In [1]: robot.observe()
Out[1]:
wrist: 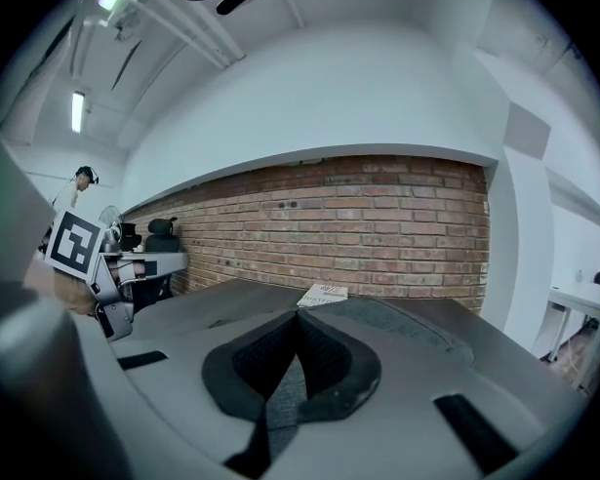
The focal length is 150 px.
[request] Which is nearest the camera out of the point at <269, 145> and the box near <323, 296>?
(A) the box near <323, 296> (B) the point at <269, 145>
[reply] A
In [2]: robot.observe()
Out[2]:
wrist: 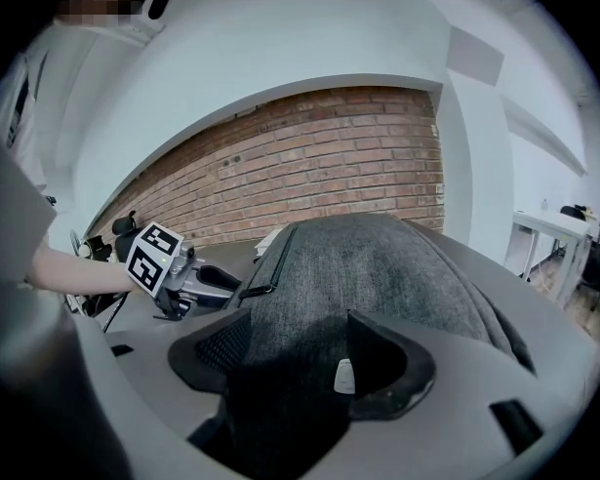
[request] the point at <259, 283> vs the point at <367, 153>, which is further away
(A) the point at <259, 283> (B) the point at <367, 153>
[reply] B
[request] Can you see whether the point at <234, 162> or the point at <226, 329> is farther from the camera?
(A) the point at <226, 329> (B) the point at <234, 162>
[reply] B
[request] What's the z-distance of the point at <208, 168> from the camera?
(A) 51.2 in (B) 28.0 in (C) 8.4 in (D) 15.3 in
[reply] B
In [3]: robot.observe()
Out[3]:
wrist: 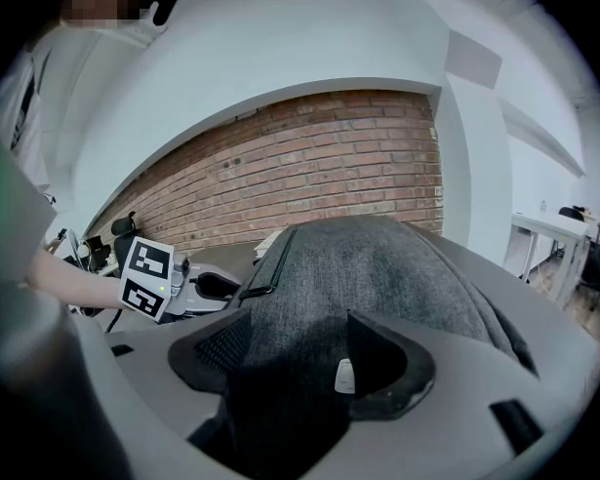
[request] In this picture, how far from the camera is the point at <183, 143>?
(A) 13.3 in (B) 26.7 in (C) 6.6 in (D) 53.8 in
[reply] B
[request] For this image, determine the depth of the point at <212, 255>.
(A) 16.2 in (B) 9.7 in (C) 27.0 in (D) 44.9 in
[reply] C
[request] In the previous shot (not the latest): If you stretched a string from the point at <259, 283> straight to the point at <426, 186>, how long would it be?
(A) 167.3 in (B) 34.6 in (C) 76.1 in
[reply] B
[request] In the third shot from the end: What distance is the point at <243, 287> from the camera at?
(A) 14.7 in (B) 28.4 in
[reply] B
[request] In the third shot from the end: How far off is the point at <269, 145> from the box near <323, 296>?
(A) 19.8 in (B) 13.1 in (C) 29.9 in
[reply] C
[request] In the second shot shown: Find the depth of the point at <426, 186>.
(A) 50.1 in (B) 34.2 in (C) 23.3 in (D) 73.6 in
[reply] C
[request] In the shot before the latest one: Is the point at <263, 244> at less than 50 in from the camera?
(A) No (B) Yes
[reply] B
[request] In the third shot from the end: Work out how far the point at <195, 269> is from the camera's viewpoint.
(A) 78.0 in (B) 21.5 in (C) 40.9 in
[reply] C
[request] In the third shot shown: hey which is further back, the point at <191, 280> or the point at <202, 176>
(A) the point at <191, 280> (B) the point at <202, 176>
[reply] B
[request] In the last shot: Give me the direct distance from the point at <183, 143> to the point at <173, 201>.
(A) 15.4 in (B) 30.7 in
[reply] A
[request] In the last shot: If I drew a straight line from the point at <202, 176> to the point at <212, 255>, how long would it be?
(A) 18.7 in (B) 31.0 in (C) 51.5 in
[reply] A
